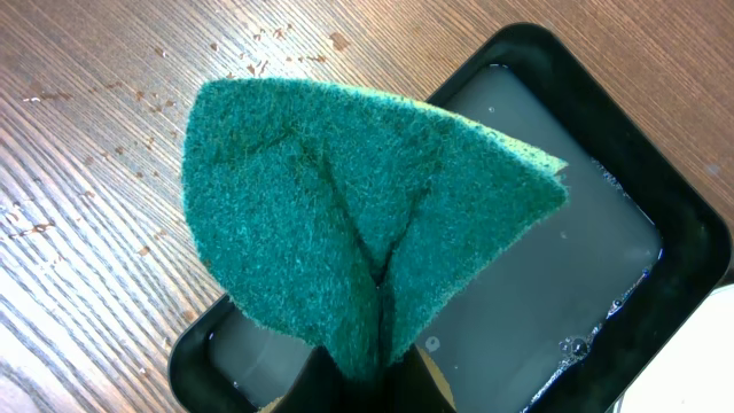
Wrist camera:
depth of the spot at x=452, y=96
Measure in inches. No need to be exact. roughly 9 in
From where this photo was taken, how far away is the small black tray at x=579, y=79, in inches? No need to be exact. roughly 8 in
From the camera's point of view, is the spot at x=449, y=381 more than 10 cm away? yes
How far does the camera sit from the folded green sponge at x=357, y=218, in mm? roughly 78 mm
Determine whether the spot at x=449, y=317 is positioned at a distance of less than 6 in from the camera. no
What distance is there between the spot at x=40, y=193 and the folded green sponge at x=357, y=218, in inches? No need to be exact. roughly 9 in
